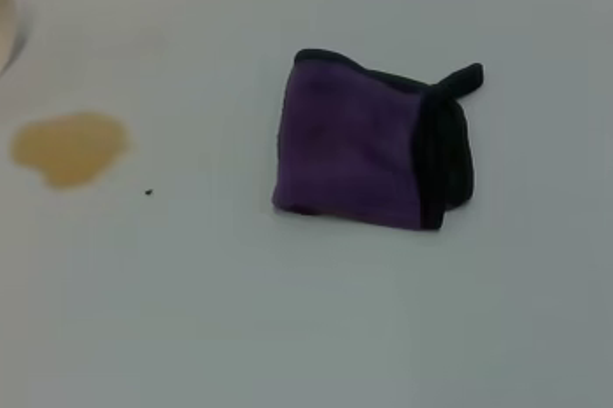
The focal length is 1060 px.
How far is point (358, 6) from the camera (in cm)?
68.4
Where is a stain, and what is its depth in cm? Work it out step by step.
Location: (77, 146)
Opposite edges: (15, 162), (129, 140)
Span in pixels = √((129 − 15)² + (162 − 140)²) = 116 px
Physical span ≈ 6.5 cm
Depth = focal length × physical span ÷ span in pixels = 1060 × 6.5 ÷ 116 = 59.4 cm
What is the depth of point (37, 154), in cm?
61.3
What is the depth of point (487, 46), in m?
0.667
